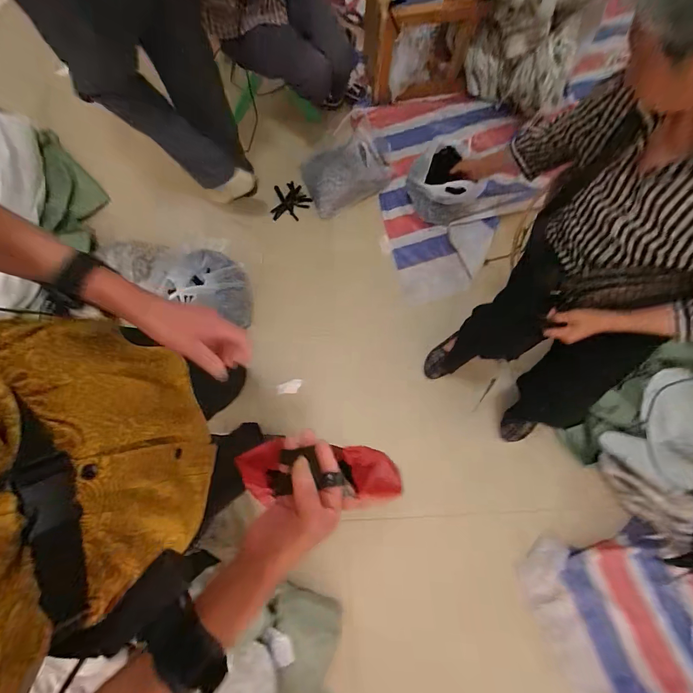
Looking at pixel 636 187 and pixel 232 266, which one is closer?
pixel 636 187

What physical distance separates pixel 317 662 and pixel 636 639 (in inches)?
36.01

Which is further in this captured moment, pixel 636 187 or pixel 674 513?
pixel 674 513

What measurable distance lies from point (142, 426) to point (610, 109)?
3.135ft

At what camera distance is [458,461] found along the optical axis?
1.248 metres

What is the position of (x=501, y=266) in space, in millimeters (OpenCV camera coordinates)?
(535, -275, 1209)

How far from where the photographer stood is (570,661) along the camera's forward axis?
3.358 ft

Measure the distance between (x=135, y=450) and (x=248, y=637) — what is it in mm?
889

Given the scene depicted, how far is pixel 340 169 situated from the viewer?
4.165 ft

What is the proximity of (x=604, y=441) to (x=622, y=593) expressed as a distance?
0.437 metres

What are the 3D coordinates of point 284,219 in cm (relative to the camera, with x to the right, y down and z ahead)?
(-24.0, -49.2, 136.4)

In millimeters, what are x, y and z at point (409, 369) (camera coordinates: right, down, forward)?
(229, 85, 1284)

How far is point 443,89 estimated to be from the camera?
4.870 ft

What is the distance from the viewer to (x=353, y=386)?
1334 mm

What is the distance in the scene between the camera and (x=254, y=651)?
0.951 m

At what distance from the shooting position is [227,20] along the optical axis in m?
1.025

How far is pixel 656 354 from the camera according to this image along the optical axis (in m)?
1.074

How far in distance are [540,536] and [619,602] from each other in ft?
0.822

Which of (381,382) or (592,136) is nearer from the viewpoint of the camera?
(592,136)

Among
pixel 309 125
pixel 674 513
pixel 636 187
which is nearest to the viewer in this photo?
pixel 636 187

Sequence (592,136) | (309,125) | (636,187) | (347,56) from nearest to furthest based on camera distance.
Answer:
(636,187)
(592,136)
(347,56)
(309,125)

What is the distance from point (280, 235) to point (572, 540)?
4.769ft

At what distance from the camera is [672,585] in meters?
1.017
